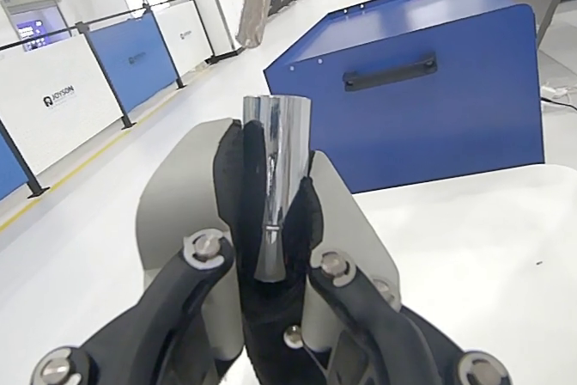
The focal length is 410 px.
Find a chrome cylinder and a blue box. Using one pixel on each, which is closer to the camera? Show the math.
Chrome cylinder: at (283, 118), depth ≈ 11.6 cm
Blue box: at (421, 83), depth ≈ 63.0 cm
Comparison: 11.6 < 63.0
Closer to the camera: chrome cylinder
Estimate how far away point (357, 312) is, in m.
0.081
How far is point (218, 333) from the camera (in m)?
0.089
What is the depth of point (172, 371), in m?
0.074
